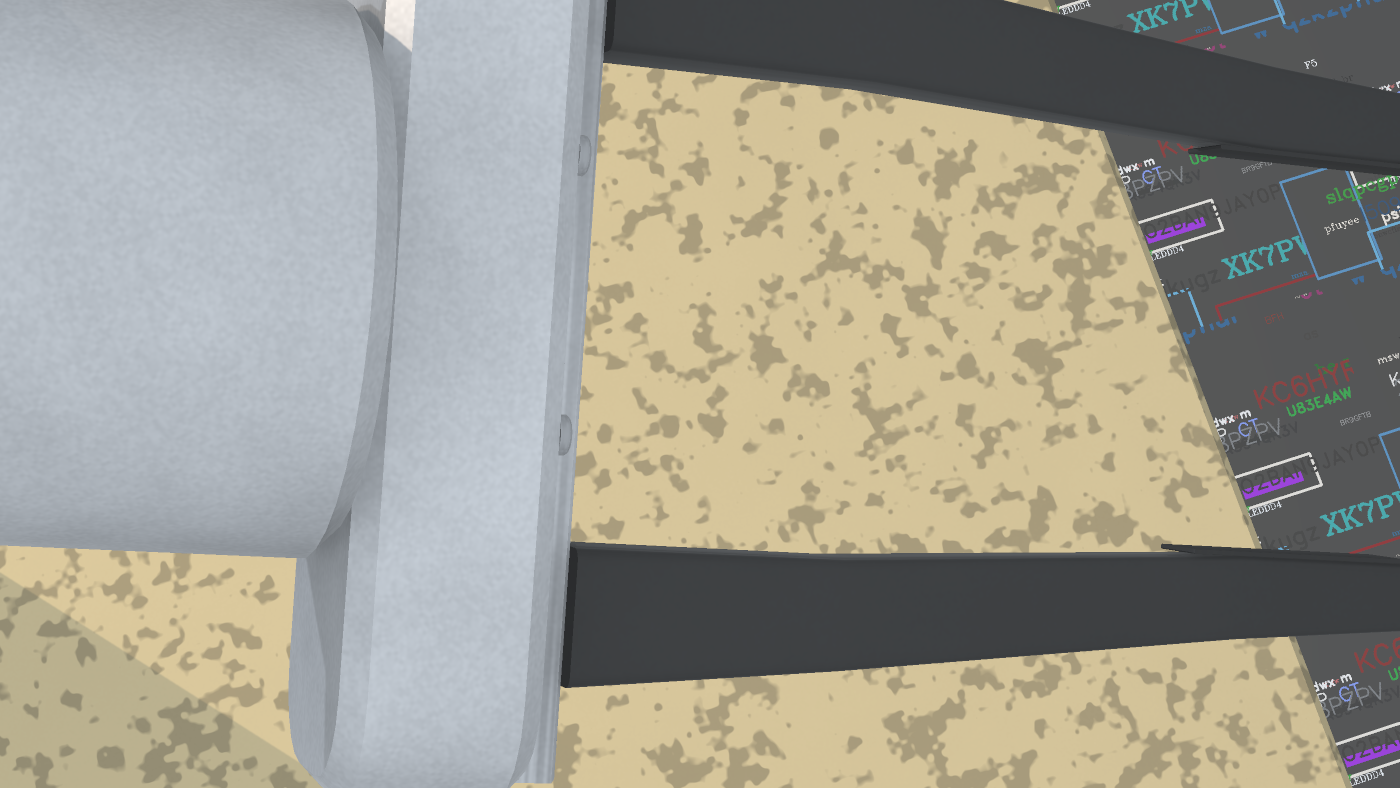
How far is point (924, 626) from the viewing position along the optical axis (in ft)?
1.098

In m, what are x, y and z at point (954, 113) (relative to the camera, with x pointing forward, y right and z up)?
(0.611, 0.061, 0.067)

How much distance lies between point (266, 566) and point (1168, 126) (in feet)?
0.983

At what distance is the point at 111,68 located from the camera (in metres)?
0.277

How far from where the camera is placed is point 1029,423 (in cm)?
59.4

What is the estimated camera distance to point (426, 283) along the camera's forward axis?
29.8 centimetres

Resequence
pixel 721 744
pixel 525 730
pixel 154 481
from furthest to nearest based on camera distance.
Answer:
pixel 721 744 → pixel 525 730 → pixel 154 481

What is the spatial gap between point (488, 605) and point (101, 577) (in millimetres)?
305

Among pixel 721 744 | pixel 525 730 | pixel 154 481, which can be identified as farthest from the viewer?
pixel 721 744

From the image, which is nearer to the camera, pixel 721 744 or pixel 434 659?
pixel 434 659

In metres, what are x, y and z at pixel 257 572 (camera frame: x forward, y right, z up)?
(0.585, -0.102, -0.041)

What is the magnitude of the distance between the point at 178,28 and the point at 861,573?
4.42 inches

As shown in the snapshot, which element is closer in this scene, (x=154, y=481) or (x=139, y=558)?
(x=154, y=481)

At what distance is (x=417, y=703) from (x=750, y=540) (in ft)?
0.958

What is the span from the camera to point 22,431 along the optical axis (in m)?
0.275

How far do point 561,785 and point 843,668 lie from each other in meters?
0.254

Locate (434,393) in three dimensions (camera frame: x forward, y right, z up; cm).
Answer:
(29.8, -3.1, 0.0)

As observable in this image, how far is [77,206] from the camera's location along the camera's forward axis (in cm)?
27.0

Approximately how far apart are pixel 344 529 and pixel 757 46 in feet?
0.266

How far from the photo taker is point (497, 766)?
0.999 feet

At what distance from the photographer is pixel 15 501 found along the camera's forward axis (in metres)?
0.282

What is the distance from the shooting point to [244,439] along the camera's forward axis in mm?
282
